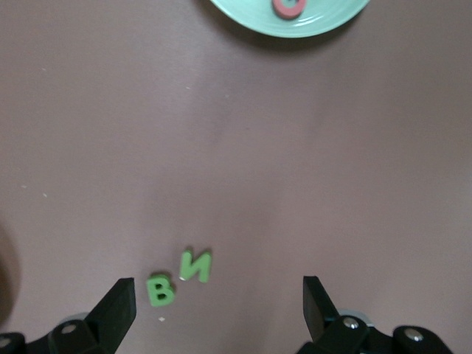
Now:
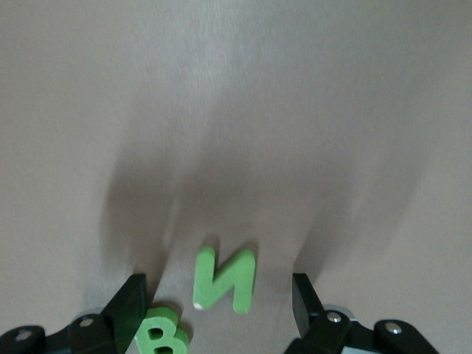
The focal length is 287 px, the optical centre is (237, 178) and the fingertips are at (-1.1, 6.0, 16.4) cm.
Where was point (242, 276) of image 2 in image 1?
[204, 264]
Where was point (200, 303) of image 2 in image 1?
[183, 277]
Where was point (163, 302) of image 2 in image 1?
[162, 271]
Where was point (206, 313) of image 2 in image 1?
[185, 281]
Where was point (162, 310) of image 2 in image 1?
[162, 275]
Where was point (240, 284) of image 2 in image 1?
[203, 268]
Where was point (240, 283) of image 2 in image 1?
[203, 268]
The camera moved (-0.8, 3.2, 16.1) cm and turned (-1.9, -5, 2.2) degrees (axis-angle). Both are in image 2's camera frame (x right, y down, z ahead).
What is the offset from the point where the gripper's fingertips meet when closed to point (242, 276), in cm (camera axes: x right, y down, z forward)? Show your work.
Same point in image 1: (204, 264)
Lens distortion: small
Corrected for the turn = (204, 264) rotated by (1.9, 5, -2.2) degrees = (232, 254)
Shift in y = 254 - 276 = -22 px
Pixels from centre = 254 - 178 = 76 px
Depth = (focal length * move down - pixels from centre * move ahead) / shift = (287 * 3.2 - 76 * 16.1) / (-22) = (918.4 - 1223.6) / (-22) = -305.2 / (-22) = 13.9 cm
Right of the camera = (x - centre x) * depth / focal length = (242 - 237) * 13.9 / 287 = 0.2 cm
Down from the camera = (y - centre y) * depth / focal length = (276 - 178) * 13.9 / 287 = 4.7 cm
Offset = (right, down, depth) - fingertips = (0.2, 4.7, 13.9) - (-1.1, 6.0, 16.4) = (1.3, -1.3, -2.5) cm
Would closing now pinch that exact spot? maybe
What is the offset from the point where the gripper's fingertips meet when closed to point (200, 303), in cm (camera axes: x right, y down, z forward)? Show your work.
Same point in image 1: (183, 277)
Lens distortion: small
Corrected for the turn = (183, 277) rotated by (1.9, 5, -2.2) degrees = (213, 267)
Shift in y = 267 - 303 = -36 px
Pixels from centre = 267 - 178 = 89 px
Depth = (focal length * move down - pixels from centre * move ahead) / shift = (287 * 3.2 - 89 * 16.1) / (-36) = (918.4 - 1432.9) / (-36) = -514.5 / (-36) = 14.3 cm
Right of the camera = (x - centre x) * depth / focal length = (200 - 237) * 14.3 / 287 = -1.8 cm
Down from the camera = (y - centre y) * depth / focal length = (303 - 178) * 14.3 / 287 = 6.2 cm
Offset = (right, down, depth) - fingertips = (-1.8, 6.2, 14.3) - (-1.1, 6.0, 16.4) = (-0.7, 0.2, -2.1) cm
Would closing now pinch that exact spot? yes
